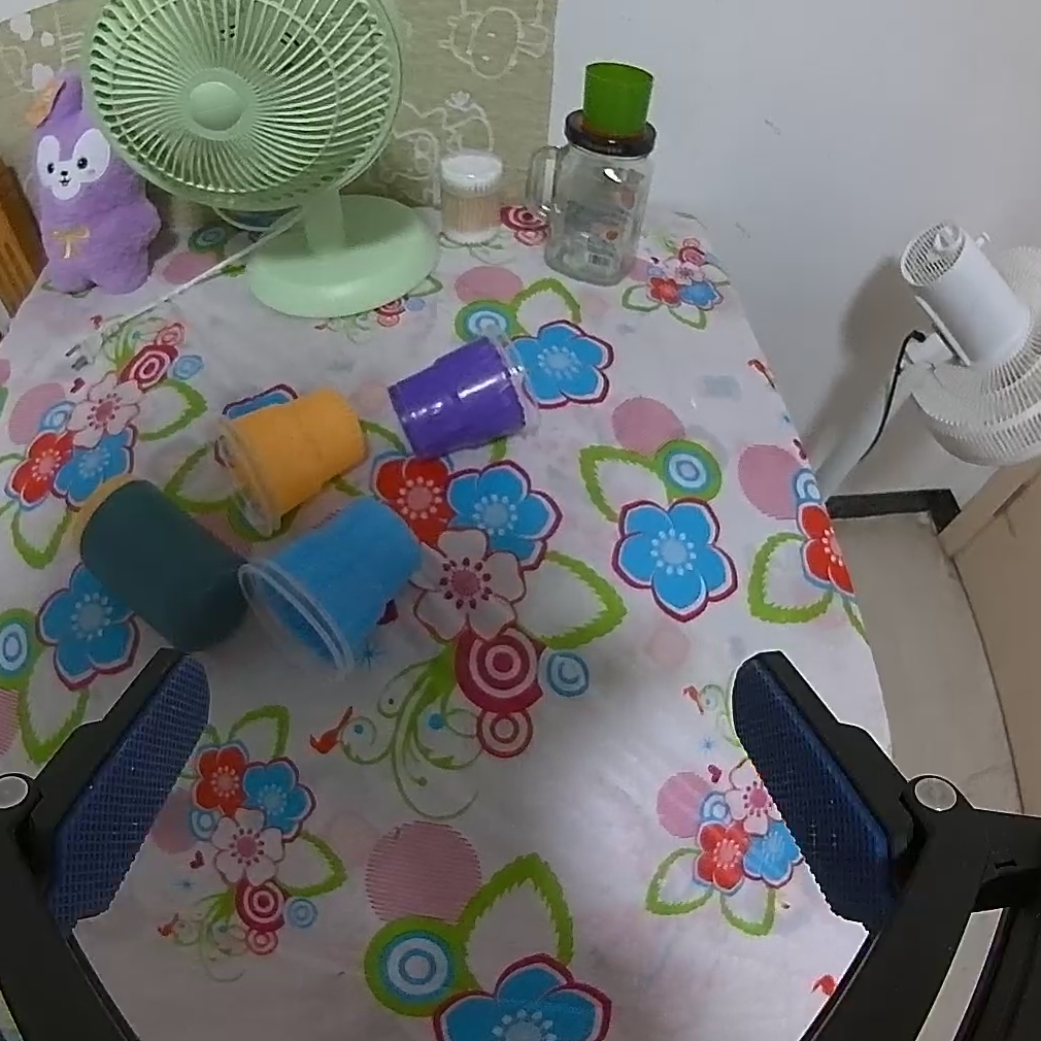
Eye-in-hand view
Which is the closer of the two, the purple cup @ column 465, row 400 or the blue cup @ column 322, row 591? blue cup
Please compare the purple plush toy @ column 99, row 224 and the orange cup @ column 288, row 446 and say which is nearer to the camera. orange cup
How about the blue cup @ column 322, row 591, does it exceed 4 inches across? (Y/N) N
Does the orange cup @ column 288, row 446 fit in 0.9 inches of space side to side? (Y/N) N
Measure the width of the purple cup @ column 465, row 400 from the image. Give it in inches. Digits only. 3.1
